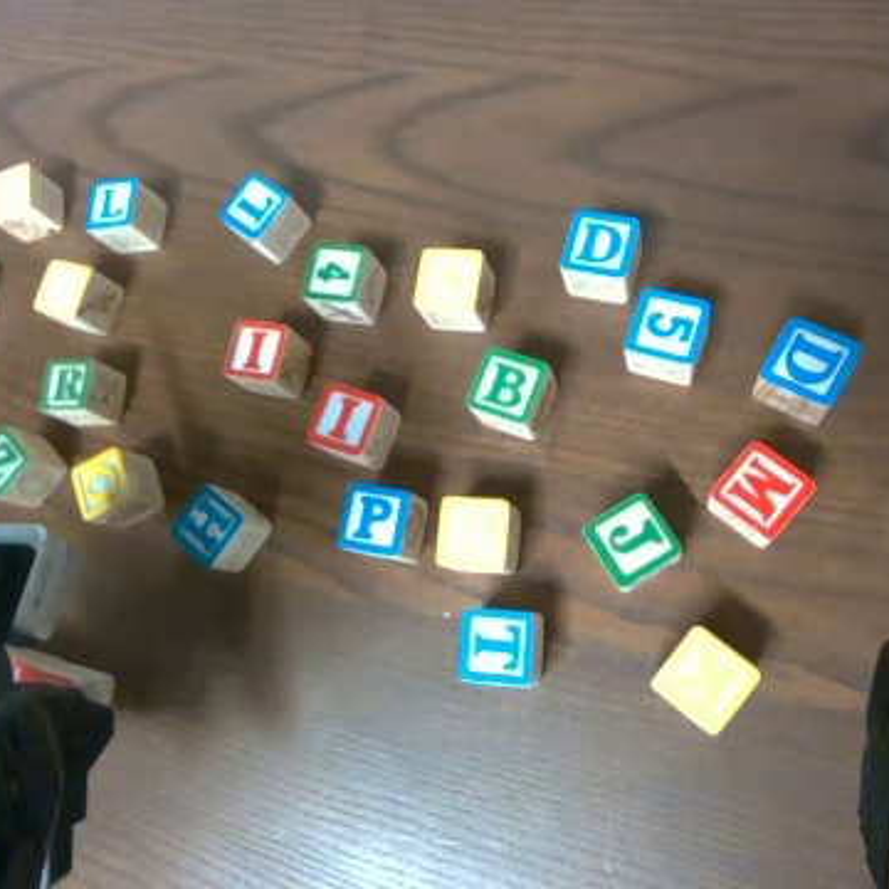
Q: What lateral direction in this image must the block at pixel (764, 492) travel to become aligned with the gripper?
A: left
Q: Picture-wise, does getting the block at pixel (764, 492) to the yellow cube at pixel (707, 680) require moving it down or up?
A: down
Q: Is the yellow cube at pixel (707, 680) left or right of the fingertips from this viewpoint?
A: right
